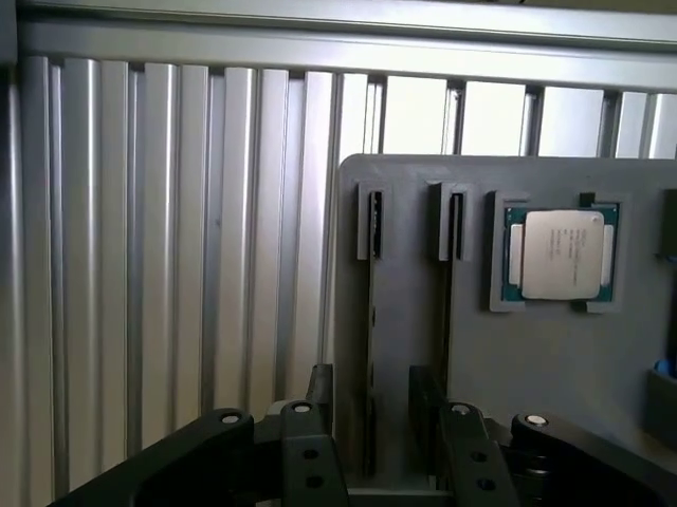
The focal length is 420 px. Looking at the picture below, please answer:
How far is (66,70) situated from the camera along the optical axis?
8.14 inches

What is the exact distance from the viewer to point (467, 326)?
8.27 inches

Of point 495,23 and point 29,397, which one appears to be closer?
point 495,23

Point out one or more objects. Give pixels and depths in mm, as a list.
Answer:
- CPU (562, 255): 193 mm
- grey holder (549, 380): 213 mm
- ram (370, 337): 205 mm

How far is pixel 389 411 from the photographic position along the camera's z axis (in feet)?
0.703

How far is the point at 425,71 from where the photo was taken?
206mm

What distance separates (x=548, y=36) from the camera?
0.204m

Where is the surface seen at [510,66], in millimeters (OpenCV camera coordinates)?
(86, -96, 206)

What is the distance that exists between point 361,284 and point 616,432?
0.511 feet

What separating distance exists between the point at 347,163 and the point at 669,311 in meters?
0.179

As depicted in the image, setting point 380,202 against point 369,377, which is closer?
point 380,202

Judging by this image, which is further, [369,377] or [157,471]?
[369,377]

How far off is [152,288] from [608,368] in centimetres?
24.1

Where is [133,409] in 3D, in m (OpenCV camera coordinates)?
(-0.111, 0.082, 0.225)

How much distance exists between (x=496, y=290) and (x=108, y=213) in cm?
19.9

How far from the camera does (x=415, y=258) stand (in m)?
0.207

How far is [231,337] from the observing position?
221 millimetres

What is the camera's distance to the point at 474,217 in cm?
20.4
